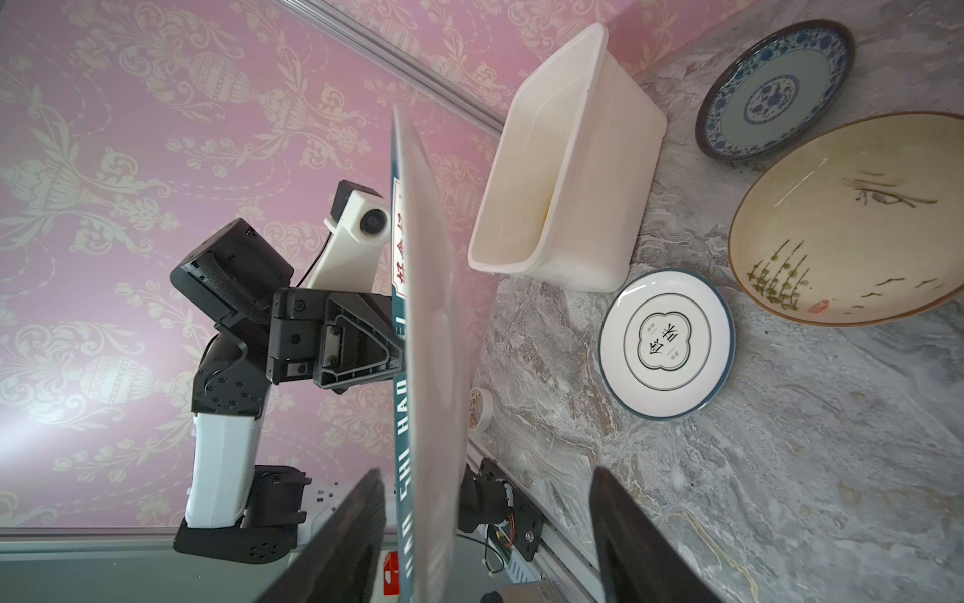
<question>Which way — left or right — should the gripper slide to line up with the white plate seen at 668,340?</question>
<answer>right</answer>
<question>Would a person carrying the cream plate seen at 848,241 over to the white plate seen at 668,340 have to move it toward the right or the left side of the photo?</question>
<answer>left</answer>
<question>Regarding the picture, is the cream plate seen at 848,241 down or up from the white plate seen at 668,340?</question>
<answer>up</answer>
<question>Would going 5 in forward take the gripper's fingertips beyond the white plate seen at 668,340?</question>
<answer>no</answer>
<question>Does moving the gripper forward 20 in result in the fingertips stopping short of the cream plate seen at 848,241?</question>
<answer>no</answer>
